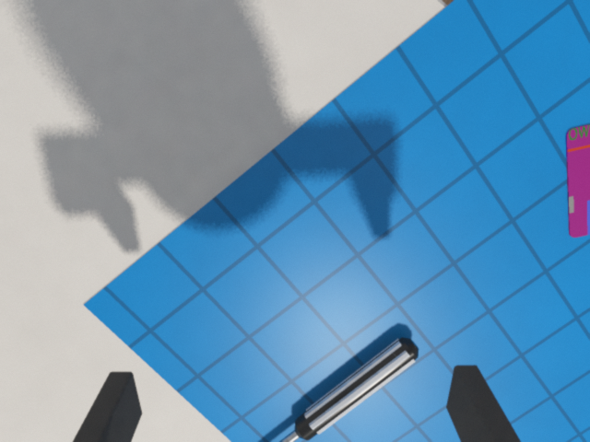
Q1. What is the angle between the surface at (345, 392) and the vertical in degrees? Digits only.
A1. 37

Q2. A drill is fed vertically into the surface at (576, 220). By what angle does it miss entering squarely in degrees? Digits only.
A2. 0

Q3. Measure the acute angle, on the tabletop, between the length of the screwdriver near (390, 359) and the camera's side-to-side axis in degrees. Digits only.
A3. 41

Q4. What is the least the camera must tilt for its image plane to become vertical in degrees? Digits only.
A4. 74

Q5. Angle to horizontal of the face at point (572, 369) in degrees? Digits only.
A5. 0

